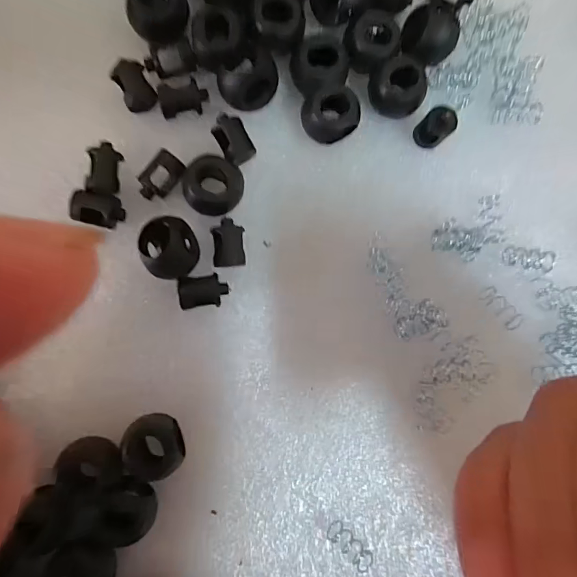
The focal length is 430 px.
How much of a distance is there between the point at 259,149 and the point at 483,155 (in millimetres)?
75

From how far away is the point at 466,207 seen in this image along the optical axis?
14.0cm

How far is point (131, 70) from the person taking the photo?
0.128 metres

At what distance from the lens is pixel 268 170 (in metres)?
0.136

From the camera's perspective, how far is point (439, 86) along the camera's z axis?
143 millimetres

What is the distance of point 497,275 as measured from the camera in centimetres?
13.9

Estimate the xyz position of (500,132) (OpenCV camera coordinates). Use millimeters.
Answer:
(71, -52, 144)

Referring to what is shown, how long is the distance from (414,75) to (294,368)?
0.321 ft

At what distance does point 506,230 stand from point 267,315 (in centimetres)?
8.2

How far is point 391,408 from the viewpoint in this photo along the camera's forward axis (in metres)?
0.137

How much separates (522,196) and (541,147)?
18 mm

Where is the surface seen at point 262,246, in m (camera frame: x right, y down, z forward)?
(-0.008, -0.013, 0.136)

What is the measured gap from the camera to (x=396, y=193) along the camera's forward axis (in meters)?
0.138

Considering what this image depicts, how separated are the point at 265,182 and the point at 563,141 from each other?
103 mm

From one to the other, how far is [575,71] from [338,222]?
0.098 m

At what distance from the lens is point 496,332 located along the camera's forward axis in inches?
5.47

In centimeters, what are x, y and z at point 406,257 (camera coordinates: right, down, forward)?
(3.7, -1.0, 13.6)

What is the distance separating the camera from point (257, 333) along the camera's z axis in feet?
0.449
